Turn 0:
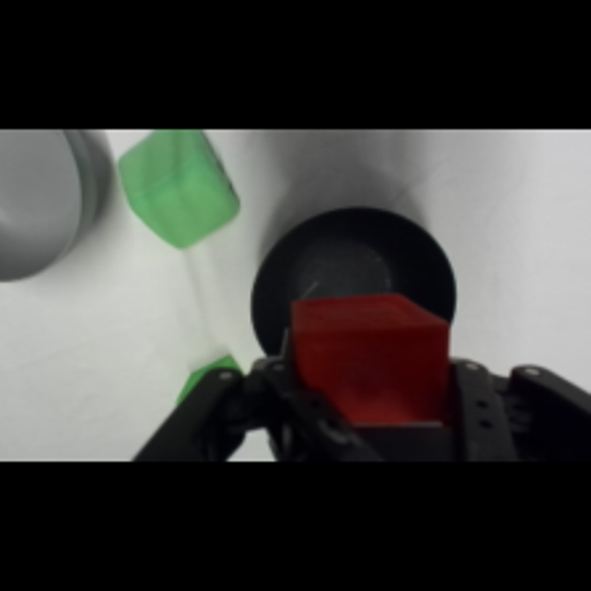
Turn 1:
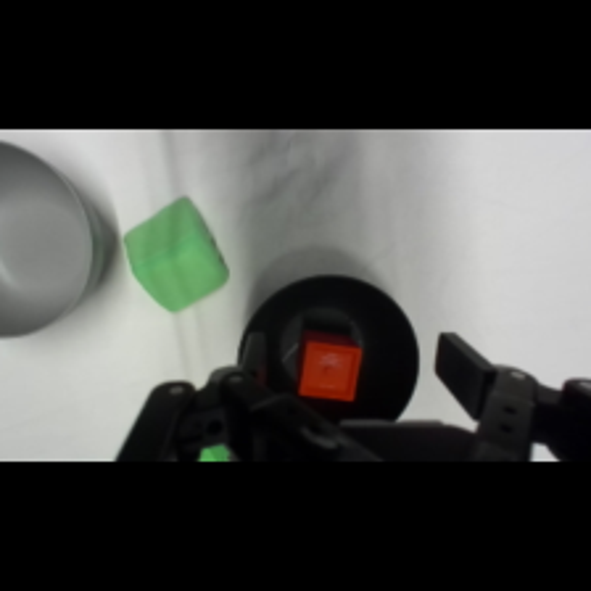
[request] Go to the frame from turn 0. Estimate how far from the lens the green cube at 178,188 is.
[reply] around 26.1 centimeters
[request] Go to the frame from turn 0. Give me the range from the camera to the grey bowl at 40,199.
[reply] around 30.9 centimeters
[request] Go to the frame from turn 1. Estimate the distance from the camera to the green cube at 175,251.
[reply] around 30.3 centimeters
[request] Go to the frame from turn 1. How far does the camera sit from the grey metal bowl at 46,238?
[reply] around 34.1 centimeters
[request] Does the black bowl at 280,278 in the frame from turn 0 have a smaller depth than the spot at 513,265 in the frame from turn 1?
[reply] yes
